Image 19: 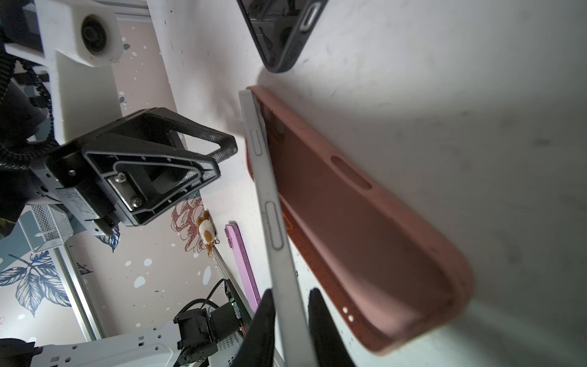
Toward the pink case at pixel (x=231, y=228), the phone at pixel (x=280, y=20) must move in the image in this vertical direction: down.
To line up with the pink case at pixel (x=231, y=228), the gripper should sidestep left.
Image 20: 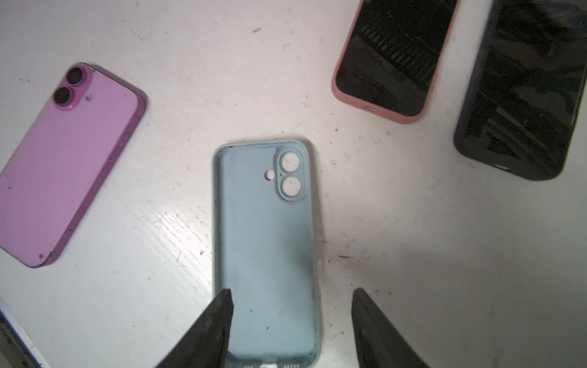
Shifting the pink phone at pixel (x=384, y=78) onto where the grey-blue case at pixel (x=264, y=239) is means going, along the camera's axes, 9.2 centimetres to the left, 11.5 centimetres down and 0.1 centimetres back.
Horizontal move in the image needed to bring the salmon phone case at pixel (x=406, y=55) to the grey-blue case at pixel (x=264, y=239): left.
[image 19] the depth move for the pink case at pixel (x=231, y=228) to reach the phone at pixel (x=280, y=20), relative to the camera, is closer
